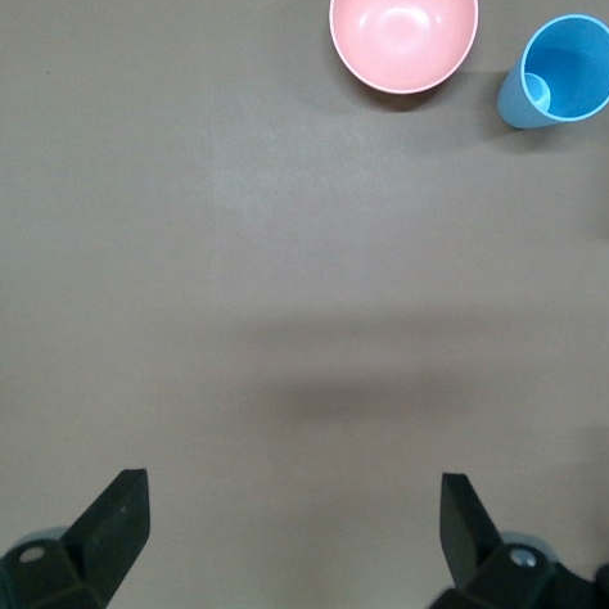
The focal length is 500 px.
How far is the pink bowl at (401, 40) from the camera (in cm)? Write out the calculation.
Actual size ≈ 12.7 cm
Edge pixels: (334, 43), (472, 43)
Size in pixels = 472 − 334 = 138 px
Depth = focal length × actual size / size in pixels = 500 × 12.7 / 138 = 46.0 cm
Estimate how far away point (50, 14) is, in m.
0.502
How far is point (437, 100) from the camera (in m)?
0.510
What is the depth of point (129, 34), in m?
0.504
